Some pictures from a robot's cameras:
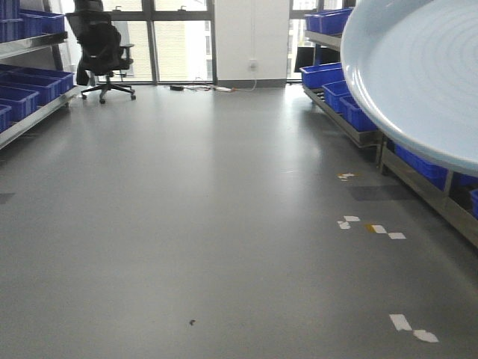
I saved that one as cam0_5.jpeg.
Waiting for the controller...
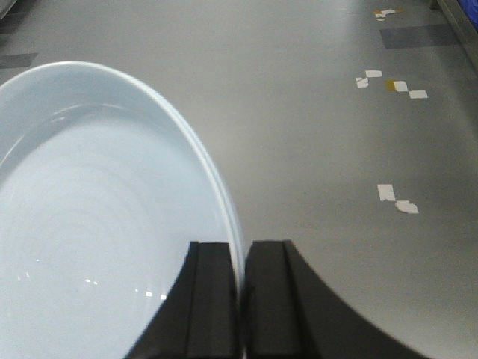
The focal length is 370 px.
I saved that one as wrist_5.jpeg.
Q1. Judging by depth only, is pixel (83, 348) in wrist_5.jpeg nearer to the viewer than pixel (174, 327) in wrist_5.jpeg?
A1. Nope.

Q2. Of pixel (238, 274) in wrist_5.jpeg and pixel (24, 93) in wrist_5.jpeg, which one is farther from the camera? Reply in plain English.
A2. Looking at pixel (24, 93) in wrist_5.jpeg and pixel (238, 274) in wrist_5.jpeg, the one further back is pixel (24, 93) in wrist_5.jpeg.

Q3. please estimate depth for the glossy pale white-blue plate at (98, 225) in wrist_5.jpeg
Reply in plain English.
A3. From the lens, the glossy pale white-blue plate at (98, 225) in wrist_5.jpeg is about 15.8 centimetres away.

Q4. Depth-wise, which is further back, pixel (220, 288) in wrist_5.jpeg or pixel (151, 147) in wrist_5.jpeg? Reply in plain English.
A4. Comparing pixel (151, 147) in wrist_5.jpeg and pixel (220, 288) in wrist_5.jpeg, the more distant object is pixel (151, 147) in wrist_5.jpeg.

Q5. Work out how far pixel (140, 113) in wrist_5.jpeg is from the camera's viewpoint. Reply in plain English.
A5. In camera coordinates, pixel (140, 113) in wrist_5.jpeg has a depth of 14.4 centimetres.

